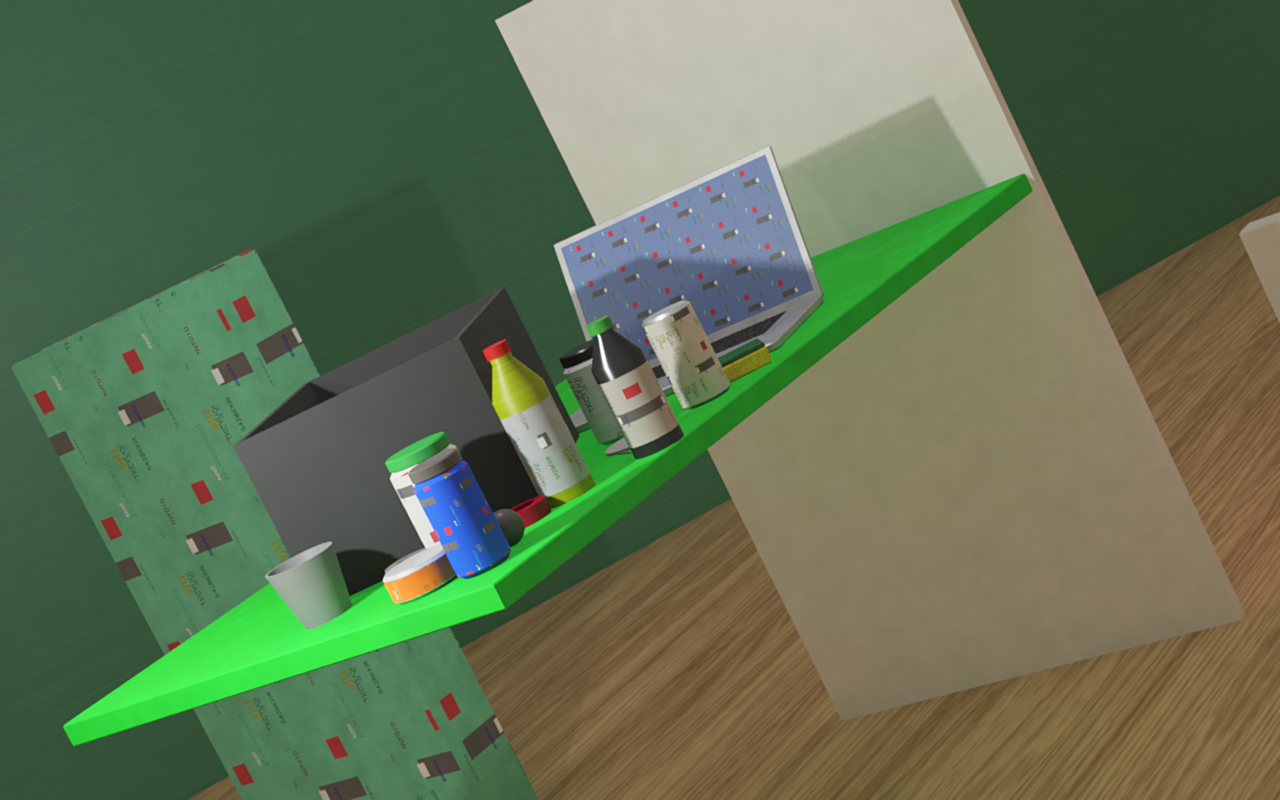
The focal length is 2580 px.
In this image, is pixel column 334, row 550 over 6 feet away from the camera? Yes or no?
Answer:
Yes
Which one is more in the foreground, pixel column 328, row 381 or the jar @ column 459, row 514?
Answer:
jar @ column 459, row 514
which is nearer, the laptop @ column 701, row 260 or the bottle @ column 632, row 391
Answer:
bottle
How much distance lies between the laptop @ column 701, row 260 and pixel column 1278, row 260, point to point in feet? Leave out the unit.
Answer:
3.1
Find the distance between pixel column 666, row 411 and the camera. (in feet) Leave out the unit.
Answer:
9.8
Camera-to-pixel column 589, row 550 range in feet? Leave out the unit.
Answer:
21.4
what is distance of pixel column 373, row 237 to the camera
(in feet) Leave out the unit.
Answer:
20.8
